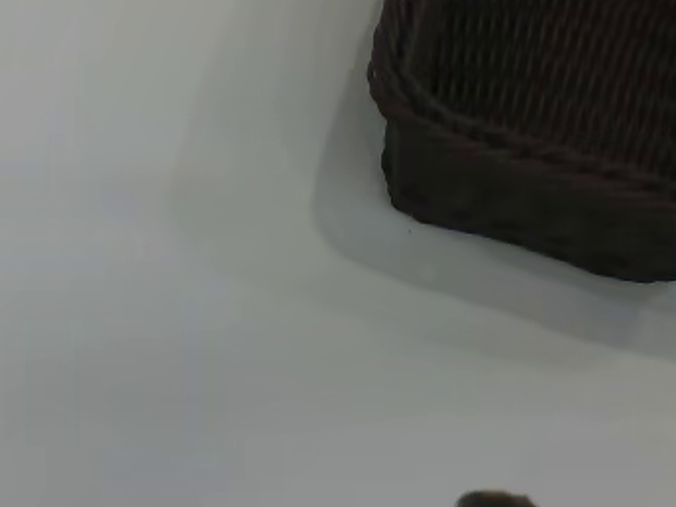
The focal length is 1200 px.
The direct distance between the spot at pixel x=551, y=370 and the black basket @ x=621, y=32 works out to 7.2 inches.
In terms of distance to the camera, between the black basket @ x=621, y=32 and the spot at pixel x=93, y=280 the larger belongs to the black basket @ x=621, y=32.
Comparing how far the spot at pixel x=138, y=50 and the spot at pixel x=91, y=488 are from the camera, the nearer is the spot at pixel x=91, y=488.
The range from the camera to the spot at pixel x=482, y=250 is 21.3 inches.
The picture puts the spot at pixel x=669, y=394 at a depth of 20.5 inches.
Measured point to point, the spot at pixel x=93, y=280 and the spot at pixel x=413, y=228 are 5.7 inches apart.
Looking through the camera, the spot at pixel x=551, y=370 is about 20.4 inches away.
From the viewpoint of this photo, the spot at pixel x=413, y=228 is 21.3 inches away.
